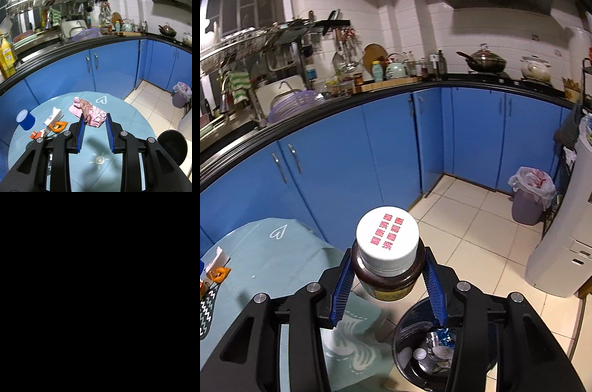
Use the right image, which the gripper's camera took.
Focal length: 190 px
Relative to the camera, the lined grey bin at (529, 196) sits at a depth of 34.4 inches.
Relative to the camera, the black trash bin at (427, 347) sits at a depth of 16.1 inches.
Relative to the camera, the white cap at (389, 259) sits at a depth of 3.0 inches.
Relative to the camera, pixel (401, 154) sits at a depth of 39.5 inches.
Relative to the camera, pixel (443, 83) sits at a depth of 41.9 inches.
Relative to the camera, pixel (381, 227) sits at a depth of 3.3 inches.
